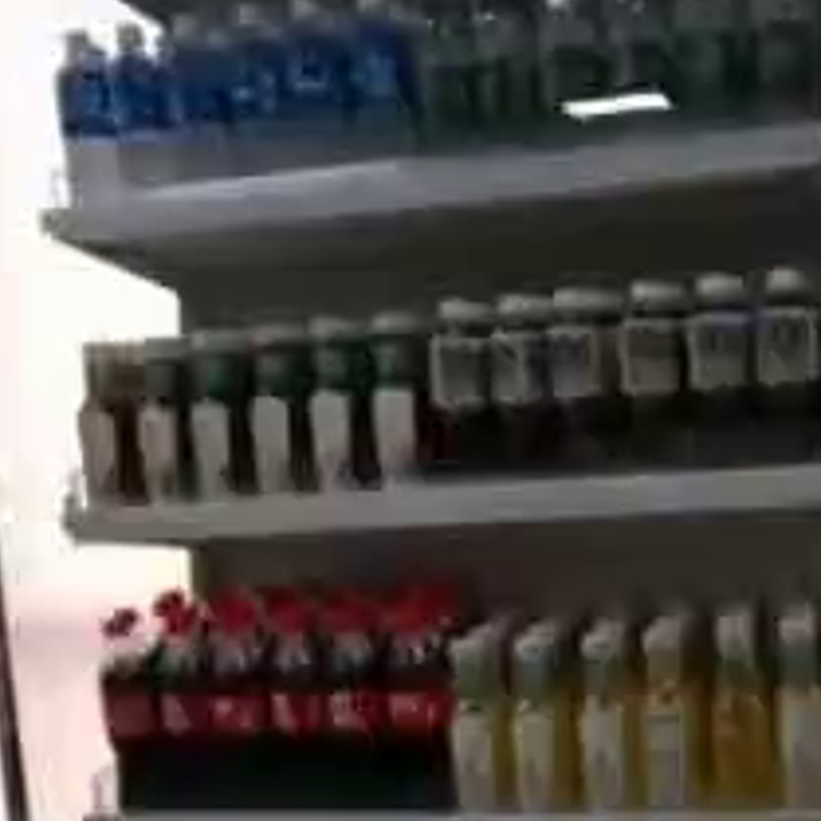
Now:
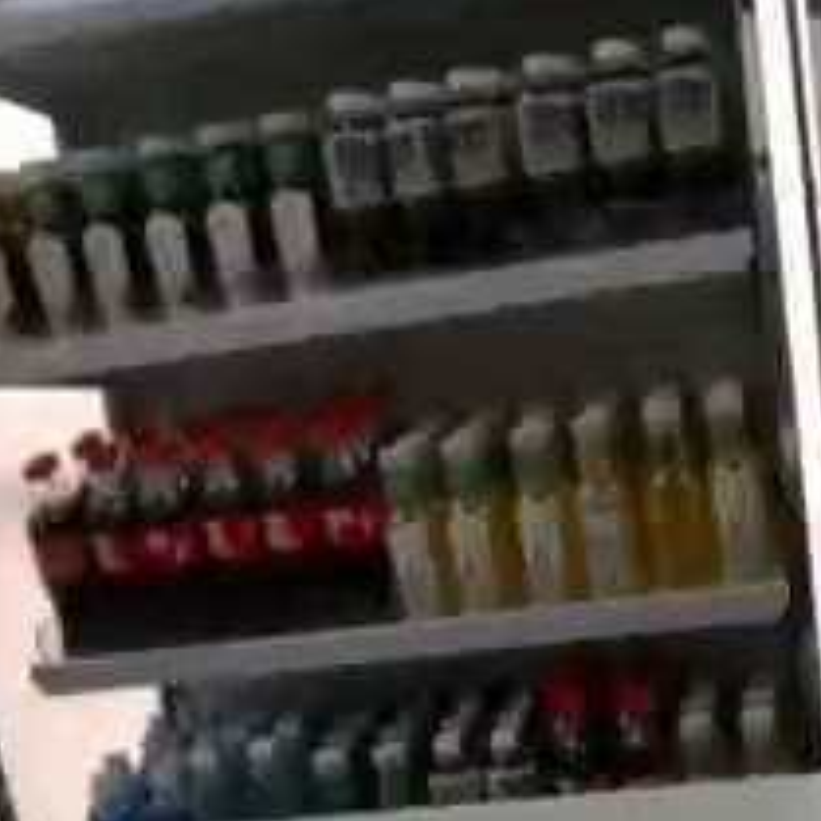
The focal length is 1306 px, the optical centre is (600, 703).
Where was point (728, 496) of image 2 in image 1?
[795, 721]
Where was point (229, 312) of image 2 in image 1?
[321, 495]
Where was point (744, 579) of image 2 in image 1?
[804, 806]
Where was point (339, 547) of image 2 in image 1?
[401, 733]
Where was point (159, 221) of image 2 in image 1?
[264, 404]
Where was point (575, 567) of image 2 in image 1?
[634, 776]
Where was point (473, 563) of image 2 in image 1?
[532, 762]
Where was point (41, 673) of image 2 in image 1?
out of view
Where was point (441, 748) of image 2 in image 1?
out of view
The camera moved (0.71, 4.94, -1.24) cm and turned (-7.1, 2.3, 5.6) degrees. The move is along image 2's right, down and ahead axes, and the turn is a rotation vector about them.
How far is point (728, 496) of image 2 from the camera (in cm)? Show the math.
Same point in image 1: (795, 721)
Lens distortion: small
Corrected for the turn = (795, 721) rotated by (7.1, -2.3, -5.6) degrees = (736, 542)
Parallax in y = 542 - 496 = 46 px
Pixels from centre = 542 - 703 = -161 px
Depth = (focal length · move down - pixels from centre · move ahead) / parallax = (1306 · 4.94 - (-161) · (-1.24)) / 46 = (6451.64 - 199.64) / 46 = 6252 / 46 = 135.9 cm
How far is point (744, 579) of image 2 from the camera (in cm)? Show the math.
Same point in image 1: (804, 806)
Lens distortion: small
Corrected for the turn = (804, 806) rotated by (7.1, -2.3, -5.6) degrees = (752, 626)
Parallax in y = 626 - 579 = 47 px
Pixels from centre = 626 - 703 = -77 px
Depth = (focal length · move down - pixels from centre · move ahead) / parallax = (1306 · 4.94 - (-77) · (-1.24)) / 47 = (6451.64 - 95.48) / 47 = 6356.16 / 47 = 135.2 cm
